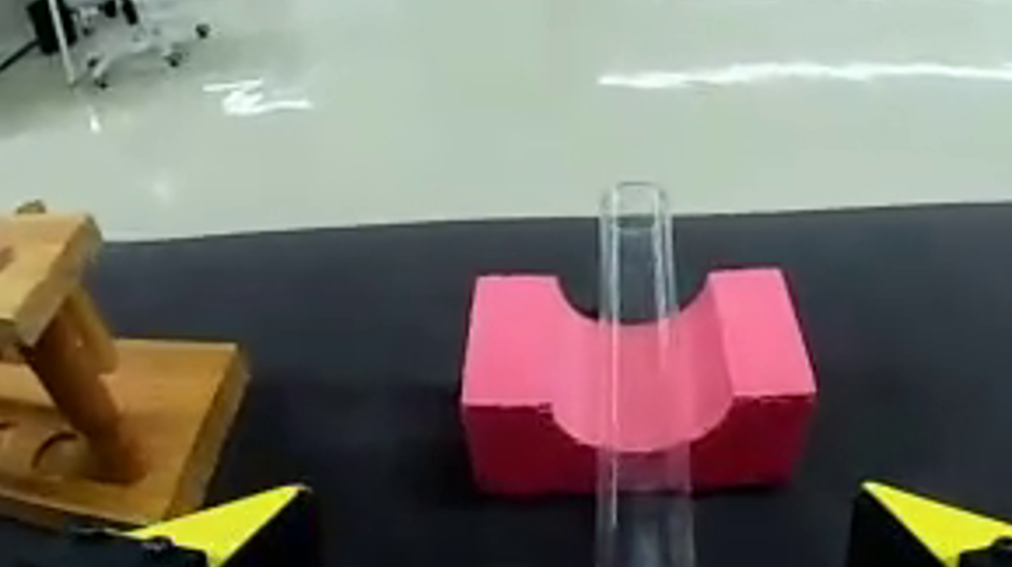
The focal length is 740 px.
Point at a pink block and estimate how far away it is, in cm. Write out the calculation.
Location: (537, 358)
Edge pixels: (462, 388), (812, 378)
Size in the image = √((812 - 462)² + (388 - 378)²) = 350 px
Actual size ≈ 7.9 cm
Distance = focal length × actual size / size in the image = 740 × 7.9 / 350 = 16.7 cm
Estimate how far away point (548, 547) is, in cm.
16.6
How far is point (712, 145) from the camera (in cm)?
204.5
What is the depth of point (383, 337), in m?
0.225
